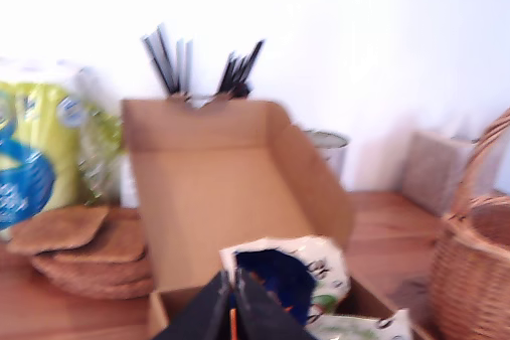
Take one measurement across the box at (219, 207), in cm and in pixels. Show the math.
Physical size ≈ 20.7 cm
Endpoints: (142, 217), (343, 191)
Size in the image = √((343 − 142)² + (217 − 191)²) = 203 px
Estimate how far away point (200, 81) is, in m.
0.72
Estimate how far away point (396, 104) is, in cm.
82.4
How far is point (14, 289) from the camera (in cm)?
52.1
